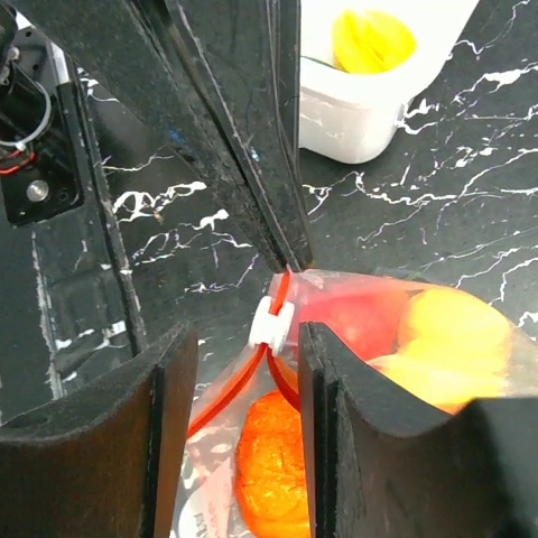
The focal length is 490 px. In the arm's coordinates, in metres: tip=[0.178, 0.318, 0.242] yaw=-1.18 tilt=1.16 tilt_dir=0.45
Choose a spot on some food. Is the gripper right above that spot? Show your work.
Food: pixel (270, 458)
Where the gripper would land: (300, 378)
Error right in the picture ≈ -0.005 m
Error up in the picture ≈ -0.044 m
Picture right, in the arm's axes = (cos(yaw), sin(yaw)) = (cos(-1.18), sin(-1.18)) = (0.381, -0.925)
Picture up, in the arm's axes = (-sin(yaw), cos(yaw)) = (0.925, 0.381)
Move = error right * picture right + error up * picture up = -0.005 * (0.381, -0.925) + (-0.044) * (0.925, 0.381) = (-0.043, -0.012) m
New position = tip + move = (0.178, 0.318) + (-0.043, -0.012) = (0.135, 0.306) m
Distance to move = sqrt((-0.043)^2 + (-0.012)^2) = 0.045 m
Lined up (within 0.02 m)? 0.045 >= 0.02, so no
